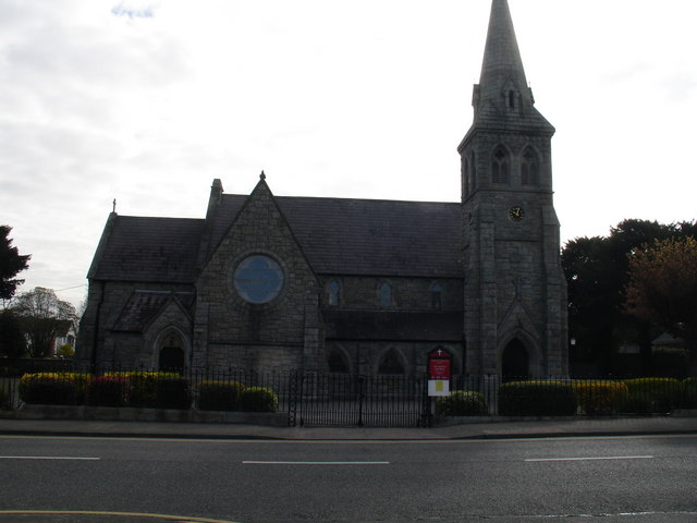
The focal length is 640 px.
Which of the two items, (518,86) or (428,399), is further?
(518,86)

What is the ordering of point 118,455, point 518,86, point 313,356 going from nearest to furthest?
point 118,455, point 313,356, point 518,86

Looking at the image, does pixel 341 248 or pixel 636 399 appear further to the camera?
pixel 341 248

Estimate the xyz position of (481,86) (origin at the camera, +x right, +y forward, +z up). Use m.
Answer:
(7.58, 36.44, 9.93)

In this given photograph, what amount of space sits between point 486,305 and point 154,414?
1894 centimetres

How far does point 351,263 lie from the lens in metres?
37.3

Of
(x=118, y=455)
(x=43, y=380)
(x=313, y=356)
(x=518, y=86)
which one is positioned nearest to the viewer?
(x=118, y=455)

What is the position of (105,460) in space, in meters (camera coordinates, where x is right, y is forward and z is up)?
(-4.46, 11.76, -3.64)

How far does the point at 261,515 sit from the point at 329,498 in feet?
4.19

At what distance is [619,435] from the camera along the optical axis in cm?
1644

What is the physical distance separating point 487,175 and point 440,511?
90.5 feet

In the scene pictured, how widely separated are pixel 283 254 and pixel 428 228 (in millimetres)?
12634

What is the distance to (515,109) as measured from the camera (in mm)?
34938

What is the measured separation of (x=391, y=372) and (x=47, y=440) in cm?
2166

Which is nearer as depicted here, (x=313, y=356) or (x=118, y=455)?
(x=118, y=455)

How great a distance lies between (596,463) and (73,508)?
29.3 ft

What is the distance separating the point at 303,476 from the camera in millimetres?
10555

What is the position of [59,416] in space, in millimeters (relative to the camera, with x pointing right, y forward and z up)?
(-8136, 18047, -4367)

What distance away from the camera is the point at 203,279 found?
1177 inches

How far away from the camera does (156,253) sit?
37.8 meters

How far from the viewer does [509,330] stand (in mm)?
32438

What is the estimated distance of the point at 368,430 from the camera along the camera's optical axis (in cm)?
1747

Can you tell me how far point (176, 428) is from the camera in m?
16.8
